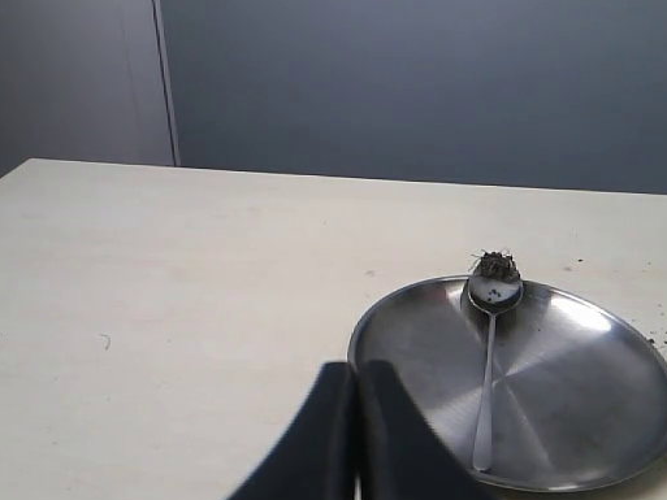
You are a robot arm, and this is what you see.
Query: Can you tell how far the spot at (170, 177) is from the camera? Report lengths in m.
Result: In this image, the depth of the spot at (170, 177) is roughly 0.691 m.
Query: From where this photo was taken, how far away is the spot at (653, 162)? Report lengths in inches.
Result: The distance from the camera to the spot at (653, 162) is 37.5 in.
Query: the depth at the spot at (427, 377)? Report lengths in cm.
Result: Relative to the camera, the spot at (427, 377) sits at a depth of 41.0 cm.
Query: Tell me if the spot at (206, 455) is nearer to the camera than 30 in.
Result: yes
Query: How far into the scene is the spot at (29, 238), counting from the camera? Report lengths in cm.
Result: The distance from the camera to the spot at (29, 238) is 57.0 cm.
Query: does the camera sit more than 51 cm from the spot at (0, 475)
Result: no
